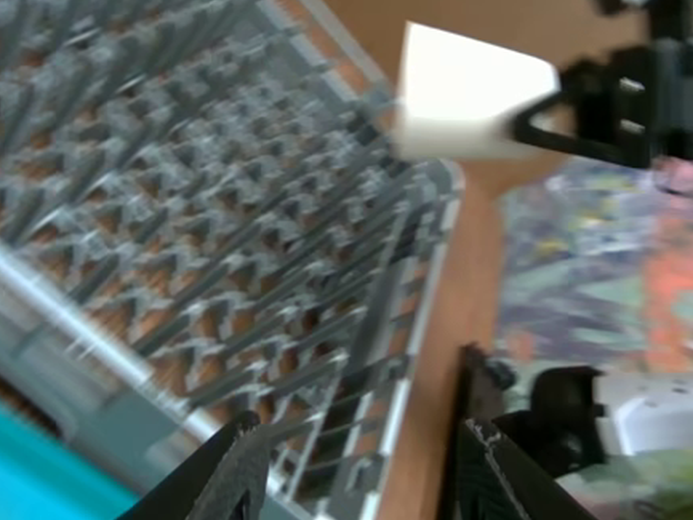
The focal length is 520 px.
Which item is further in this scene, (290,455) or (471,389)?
(471,389)

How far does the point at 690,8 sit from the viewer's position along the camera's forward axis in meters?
0.265

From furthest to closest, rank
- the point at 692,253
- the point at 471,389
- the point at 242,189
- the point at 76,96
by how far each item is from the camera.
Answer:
the point at 692,253 → the point at 471,389 → the point at 242,189 → the point at 76,96

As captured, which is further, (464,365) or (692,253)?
(692,253)

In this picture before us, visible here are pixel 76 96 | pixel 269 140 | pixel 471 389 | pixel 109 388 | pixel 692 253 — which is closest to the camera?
pixel 109 388

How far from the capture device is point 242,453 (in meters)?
0.078

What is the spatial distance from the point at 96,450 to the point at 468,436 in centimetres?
28.5

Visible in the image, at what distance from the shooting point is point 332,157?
2.004 ft

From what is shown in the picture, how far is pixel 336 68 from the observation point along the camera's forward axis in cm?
62.0

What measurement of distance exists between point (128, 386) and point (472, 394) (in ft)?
1.377

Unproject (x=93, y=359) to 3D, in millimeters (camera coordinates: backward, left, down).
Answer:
(-276, 132, 52)

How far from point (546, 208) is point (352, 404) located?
681 millimetres

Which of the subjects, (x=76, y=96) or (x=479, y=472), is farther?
(x=76, y=96)

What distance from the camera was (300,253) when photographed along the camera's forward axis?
0.510m

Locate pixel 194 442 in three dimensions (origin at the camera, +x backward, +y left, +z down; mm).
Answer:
(-284, 82, 98)

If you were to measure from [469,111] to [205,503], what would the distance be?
26.1cm

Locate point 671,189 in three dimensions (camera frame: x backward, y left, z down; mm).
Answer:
(-856, -551, -119)

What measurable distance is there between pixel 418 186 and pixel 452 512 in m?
0.367

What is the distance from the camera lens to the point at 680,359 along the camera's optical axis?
1014 millimetres

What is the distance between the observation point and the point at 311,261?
1.700 feet

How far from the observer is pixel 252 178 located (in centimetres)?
51.0

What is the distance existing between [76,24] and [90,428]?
13.19 inches

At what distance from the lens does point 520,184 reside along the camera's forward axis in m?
0.952
